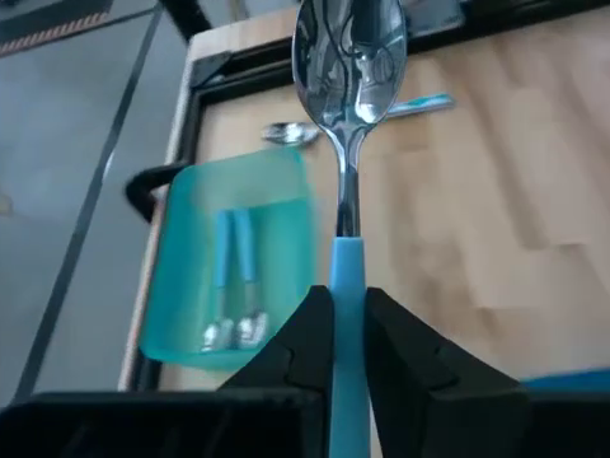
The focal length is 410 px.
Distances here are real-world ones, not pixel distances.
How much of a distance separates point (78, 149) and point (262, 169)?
2042 mm

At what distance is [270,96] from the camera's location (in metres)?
0.521

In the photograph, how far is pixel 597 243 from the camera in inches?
12.42

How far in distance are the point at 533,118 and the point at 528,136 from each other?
2.3cm

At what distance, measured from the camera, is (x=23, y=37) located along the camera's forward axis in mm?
2965

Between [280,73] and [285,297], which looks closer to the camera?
[285,297]

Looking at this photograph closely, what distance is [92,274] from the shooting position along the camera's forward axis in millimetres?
1605

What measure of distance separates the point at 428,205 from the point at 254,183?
0.553 ft

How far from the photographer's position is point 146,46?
2429 mm

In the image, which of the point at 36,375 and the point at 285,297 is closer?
the point at 285,297

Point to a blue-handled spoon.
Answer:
(347, 76)

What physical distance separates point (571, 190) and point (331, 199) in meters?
0.211

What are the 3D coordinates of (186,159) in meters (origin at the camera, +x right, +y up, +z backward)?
(-0.136, 0.079, -0.474)

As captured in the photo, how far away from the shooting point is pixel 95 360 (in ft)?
4.534

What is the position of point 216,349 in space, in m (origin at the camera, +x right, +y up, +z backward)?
(-0.073, -0.100, -0.342)

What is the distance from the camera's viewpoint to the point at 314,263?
1.232 ft

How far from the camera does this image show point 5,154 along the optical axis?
2.251 meters

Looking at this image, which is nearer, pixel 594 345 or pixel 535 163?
pixel 594 345
